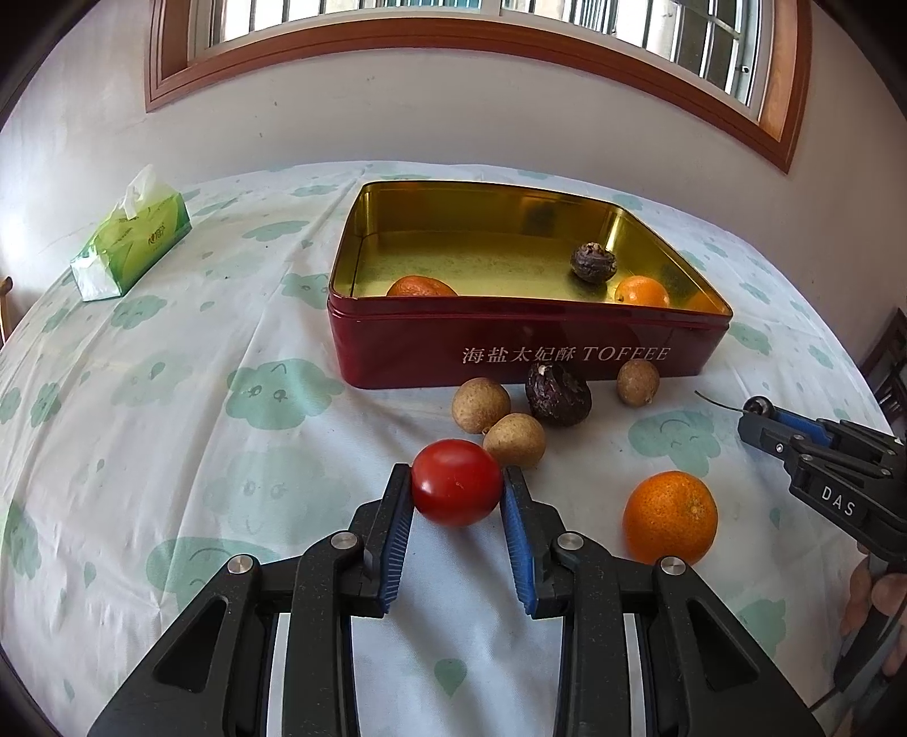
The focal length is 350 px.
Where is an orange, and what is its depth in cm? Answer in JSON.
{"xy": [638, 290], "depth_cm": 20.6}
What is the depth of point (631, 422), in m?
0.166
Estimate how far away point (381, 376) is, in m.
0.162
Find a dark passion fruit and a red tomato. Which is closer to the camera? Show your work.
Dark passion fruit: at (559, 397), depth ≈ 14.5 cm
Red tomato: at (458, 482), depth ≈ 10.5 cm
Depths: 10.5 < 14.5
Closer: red tomato
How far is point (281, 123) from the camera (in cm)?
47.6
